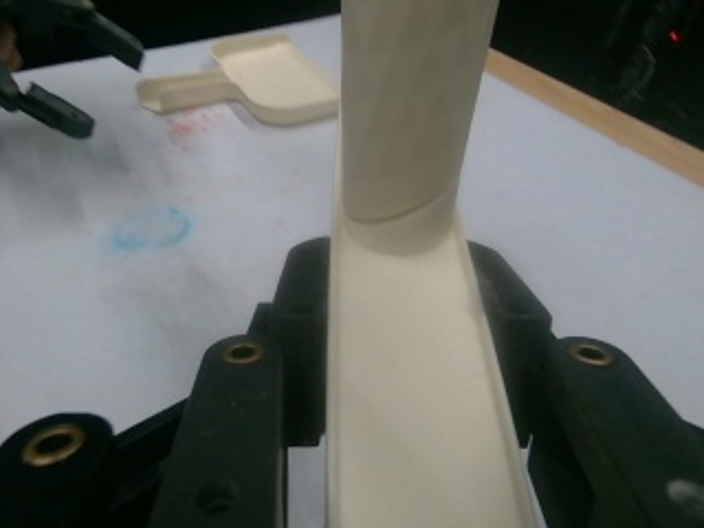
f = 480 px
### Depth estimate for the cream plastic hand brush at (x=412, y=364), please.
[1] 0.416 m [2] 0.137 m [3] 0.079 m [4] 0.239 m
3

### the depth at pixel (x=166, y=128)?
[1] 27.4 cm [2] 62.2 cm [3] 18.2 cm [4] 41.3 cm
4

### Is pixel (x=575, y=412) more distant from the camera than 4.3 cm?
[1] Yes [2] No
1

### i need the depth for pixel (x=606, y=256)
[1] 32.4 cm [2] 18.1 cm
1

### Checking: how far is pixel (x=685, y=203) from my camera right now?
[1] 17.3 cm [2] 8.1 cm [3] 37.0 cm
3

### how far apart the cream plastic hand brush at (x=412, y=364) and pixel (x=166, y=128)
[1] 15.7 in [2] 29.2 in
1

